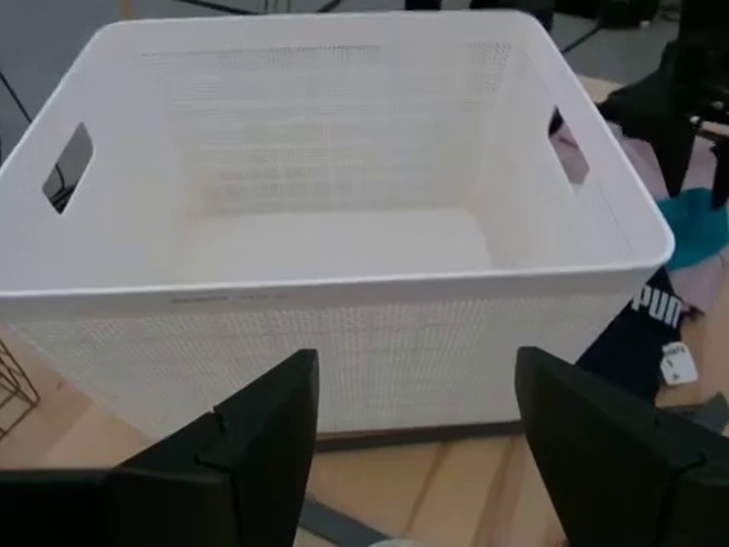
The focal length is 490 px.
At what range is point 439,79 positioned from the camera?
1.533 feet

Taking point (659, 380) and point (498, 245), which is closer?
point (659, 380)

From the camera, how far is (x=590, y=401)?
3.00 inches

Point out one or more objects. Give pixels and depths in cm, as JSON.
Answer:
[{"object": "white basket", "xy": [336, 325], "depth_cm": 26.7}]

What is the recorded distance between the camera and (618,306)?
264mm

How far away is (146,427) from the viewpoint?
0.37 metres

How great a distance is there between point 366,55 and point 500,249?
226 millimetres

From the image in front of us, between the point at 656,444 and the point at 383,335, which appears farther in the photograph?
the point at 383,335

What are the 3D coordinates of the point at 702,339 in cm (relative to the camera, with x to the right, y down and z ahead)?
(32.8, 6.4, 46.9)

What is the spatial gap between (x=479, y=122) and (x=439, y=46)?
0.291 ft

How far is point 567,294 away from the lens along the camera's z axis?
252 mm

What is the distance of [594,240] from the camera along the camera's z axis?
322 mm

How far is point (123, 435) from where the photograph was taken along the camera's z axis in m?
0.40

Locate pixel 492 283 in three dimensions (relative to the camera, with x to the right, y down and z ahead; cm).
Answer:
(6.3, 0.5, 24.2)

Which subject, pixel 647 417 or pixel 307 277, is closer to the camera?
pixel 647 417

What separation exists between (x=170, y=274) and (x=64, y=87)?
0.639 feet

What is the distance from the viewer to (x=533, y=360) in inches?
3.80

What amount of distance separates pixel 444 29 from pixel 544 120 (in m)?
0.13
